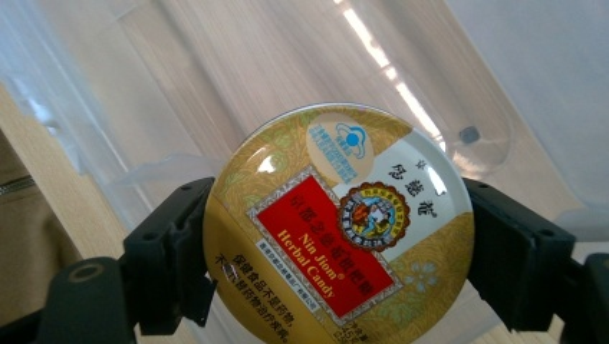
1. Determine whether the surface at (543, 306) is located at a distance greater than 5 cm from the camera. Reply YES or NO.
YES.
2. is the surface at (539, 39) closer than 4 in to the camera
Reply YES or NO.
NO.
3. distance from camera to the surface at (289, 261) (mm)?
73 mm.
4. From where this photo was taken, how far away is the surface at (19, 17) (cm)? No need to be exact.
11 cm.
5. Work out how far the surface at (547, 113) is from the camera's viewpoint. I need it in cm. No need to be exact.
20 cm.
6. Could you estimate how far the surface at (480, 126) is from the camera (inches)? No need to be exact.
8 in.
